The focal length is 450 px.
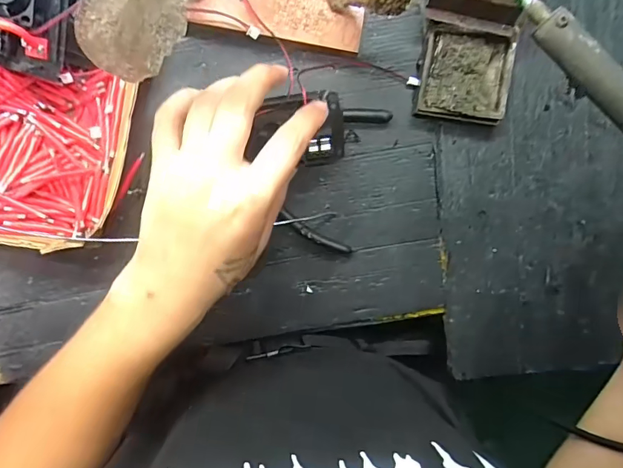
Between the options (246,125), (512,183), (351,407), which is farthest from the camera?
(512,183)

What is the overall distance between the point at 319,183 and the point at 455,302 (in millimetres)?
163

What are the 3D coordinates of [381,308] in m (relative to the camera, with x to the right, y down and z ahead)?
(0.063, 0.067, 0.404)

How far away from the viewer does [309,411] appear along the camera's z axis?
29.6 centimetres

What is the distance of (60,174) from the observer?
361 mm

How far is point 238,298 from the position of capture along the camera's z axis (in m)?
0.40

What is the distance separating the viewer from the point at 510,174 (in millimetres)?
390

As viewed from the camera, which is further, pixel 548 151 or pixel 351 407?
pixel 548 151

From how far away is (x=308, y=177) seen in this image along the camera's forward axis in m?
0.39

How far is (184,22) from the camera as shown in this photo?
0.33m

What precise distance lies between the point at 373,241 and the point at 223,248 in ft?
0.54

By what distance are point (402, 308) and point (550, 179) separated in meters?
0.17

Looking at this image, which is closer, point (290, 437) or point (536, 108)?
point (290, 437)

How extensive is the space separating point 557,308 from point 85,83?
1.470 ft

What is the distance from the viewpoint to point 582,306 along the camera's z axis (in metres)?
0.41

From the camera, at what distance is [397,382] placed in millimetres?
364

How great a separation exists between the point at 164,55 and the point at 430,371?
14.44 inches

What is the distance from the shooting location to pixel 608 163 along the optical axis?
39.0 cm

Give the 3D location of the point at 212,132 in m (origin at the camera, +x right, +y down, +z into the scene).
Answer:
(-0.057, -0.059, 0.260)

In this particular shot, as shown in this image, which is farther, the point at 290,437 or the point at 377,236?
the point at 377,236

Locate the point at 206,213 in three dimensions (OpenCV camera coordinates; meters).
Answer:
(-0.062, -0.012, 0.263)

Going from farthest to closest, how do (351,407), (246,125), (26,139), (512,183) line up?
(512,183) → (26,139) → (351,407) → (246,125)

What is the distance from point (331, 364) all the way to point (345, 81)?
0.23 meters
